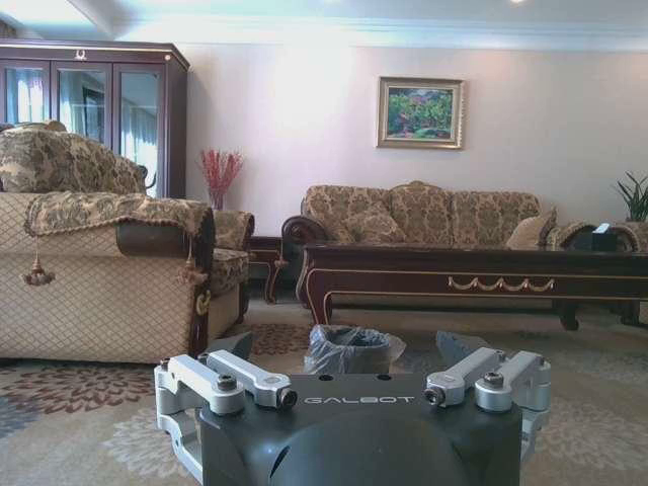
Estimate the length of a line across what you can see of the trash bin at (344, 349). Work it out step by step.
Actual size ≈ 27.4 cm
Edges: (309, 349), (404, 349)
Apparent size = 404 - 309 = 95 px
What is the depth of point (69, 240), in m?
1.32
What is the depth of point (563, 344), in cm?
203.6
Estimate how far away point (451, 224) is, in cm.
336.1
